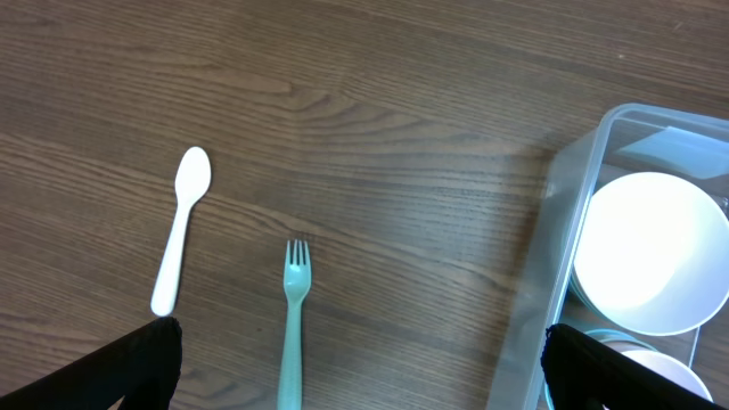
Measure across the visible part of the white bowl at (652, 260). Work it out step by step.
Real size ≈ 12.0 cm
Opposite edges: (651, 172), (651, 334)
Size in pixels = 334 − 172 = 162 px
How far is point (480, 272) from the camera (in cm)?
33.9
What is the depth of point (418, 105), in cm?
35.4
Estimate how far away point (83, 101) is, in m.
0.365
